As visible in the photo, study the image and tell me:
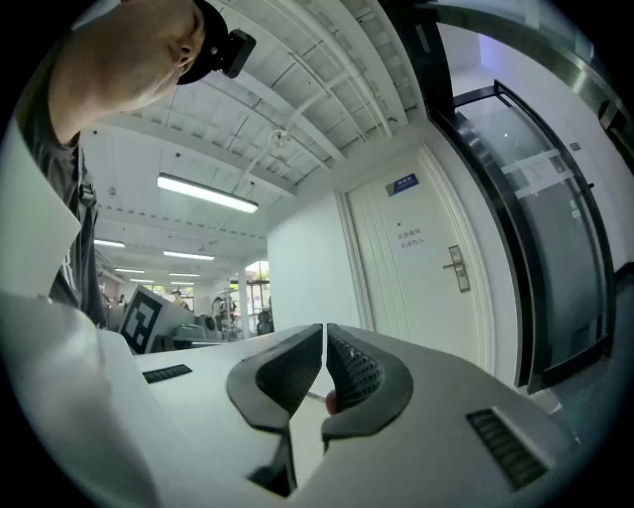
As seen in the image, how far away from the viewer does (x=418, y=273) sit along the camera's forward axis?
3.281 feet

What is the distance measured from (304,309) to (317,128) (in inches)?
76.01

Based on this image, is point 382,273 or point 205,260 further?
point 205,260

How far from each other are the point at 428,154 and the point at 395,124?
0.598m

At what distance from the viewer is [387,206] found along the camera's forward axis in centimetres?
123.8

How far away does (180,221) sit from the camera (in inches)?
91.29

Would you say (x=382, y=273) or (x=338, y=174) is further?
(x=338, y=174)

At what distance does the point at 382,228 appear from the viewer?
4.080 ft

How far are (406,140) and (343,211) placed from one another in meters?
0.981

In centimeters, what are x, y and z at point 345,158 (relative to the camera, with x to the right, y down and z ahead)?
(31.5, -111.4, 160.6)

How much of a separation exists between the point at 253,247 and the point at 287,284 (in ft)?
6.640

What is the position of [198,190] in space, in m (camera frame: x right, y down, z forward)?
(-1.345, -0.686, 1.335)

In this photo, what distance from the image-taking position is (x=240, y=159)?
147.0cm

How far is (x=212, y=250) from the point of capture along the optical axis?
327.7 cm

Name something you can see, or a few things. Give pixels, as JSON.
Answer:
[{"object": "key", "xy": [329, 401]}]

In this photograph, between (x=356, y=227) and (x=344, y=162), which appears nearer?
(x=356, y=227)

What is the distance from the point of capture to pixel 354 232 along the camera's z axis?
1.400 m

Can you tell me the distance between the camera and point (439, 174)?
0.926 m
